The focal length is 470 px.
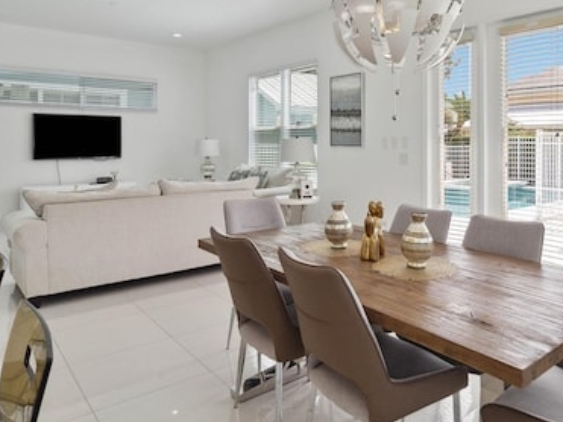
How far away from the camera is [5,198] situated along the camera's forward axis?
22.7ft

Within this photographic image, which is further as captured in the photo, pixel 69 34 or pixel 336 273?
pixel 69 34

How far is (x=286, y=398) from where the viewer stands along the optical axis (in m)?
2.38

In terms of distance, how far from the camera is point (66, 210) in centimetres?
380

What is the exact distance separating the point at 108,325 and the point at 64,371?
64 cm

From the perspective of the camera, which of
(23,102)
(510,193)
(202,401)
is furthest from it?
(23,102)

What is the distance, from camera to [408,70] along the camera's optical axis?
4220 millimetres

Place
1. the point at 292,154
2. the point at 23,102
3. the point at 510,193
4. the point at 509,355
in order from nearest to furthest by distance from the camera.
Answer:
the point at 509,355, the point at 510,193, the point at 292,154, the point at 23,102

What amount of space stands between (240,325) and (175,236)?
2.27m

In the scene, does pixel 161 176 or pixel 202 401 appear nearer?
pixel 202 401

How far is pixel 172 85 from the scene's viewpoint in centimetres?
798

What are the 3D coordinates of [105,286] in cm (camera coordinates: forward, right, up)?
(432, -148, -62)

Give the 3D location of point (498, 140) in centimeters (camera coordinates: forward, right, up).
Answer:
(362, 179, 58)

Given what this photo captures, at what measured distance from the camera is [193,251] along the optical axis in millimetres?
4395

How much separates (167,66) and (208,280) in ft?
15.8

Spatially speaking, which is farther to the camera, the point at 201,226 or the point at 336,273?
the point at 201,226

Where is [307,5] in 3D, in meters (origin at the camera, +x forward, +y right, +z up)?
(5.18, 0.30, 2.37)

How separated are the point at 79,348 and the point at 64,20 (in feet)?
16.1

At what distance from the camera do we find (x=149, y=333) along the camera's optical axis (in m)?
3.25

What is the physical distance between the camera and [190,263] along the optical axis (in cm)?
443

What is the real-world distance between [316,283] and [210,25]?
18.7ft

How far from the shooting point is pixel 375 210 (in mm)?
2097

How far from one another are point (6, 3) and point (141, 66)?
224 cm
